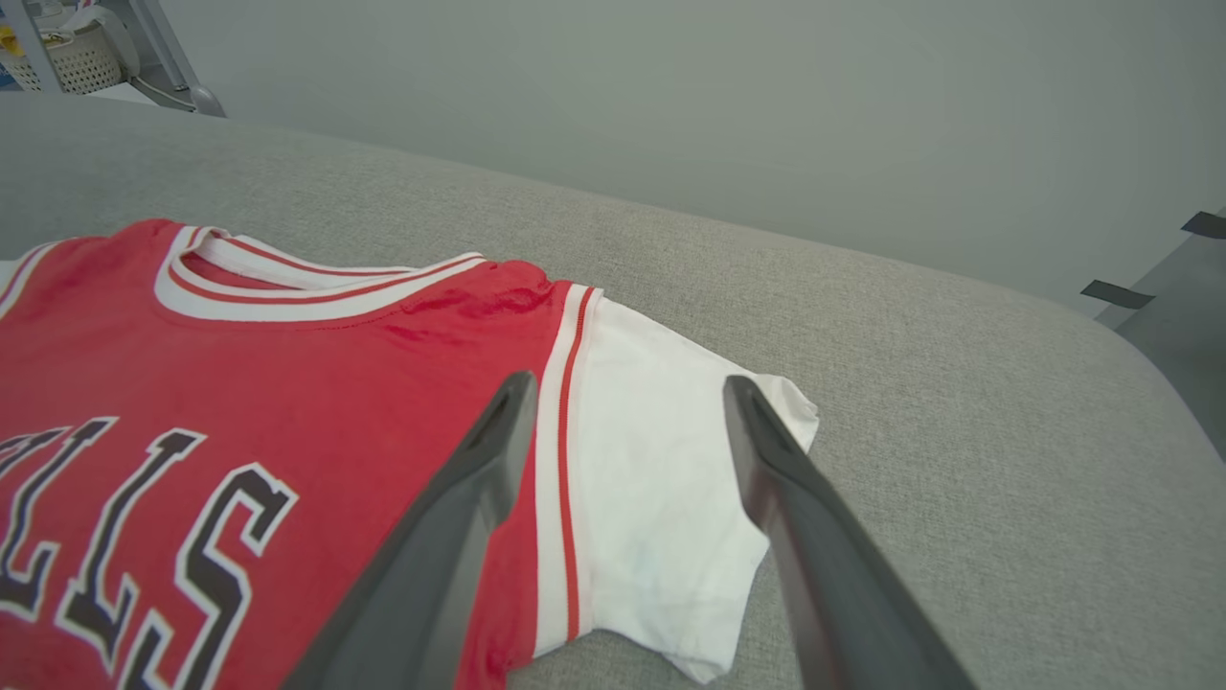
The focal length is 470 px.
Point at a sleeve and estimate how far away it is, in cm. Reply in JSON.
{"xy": [670, 544], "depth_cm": 17.2}
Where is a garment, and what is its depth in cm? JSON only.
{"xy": [249, 386], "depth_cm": 17.3}
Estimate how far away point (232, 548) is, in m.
0.128
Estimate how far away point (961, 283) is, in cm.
32.3
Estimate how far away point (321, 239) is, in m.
0.260
